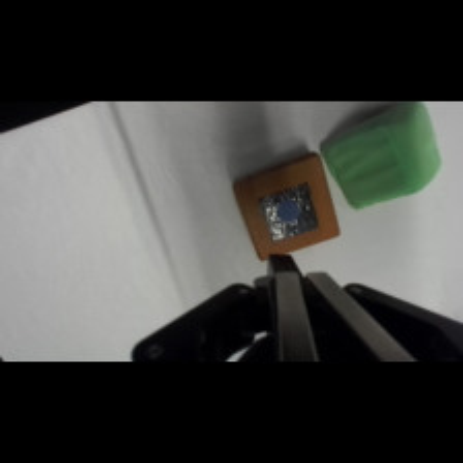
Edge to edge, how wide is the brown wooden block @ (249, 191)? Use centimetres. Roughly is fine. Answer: 8 centimetres
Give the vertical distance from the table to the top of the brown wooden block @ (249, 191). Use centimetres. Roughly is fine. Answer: 4 centimetres
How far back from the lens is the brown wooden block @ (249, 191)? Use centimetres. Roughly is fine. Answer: 25 centimetres
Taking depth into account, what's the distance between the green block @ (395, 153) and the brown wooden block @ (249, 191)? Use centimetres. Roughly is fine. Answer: 14 centimetres
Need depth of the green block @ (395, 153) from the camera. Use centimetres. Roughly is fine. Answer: 23 centimetres
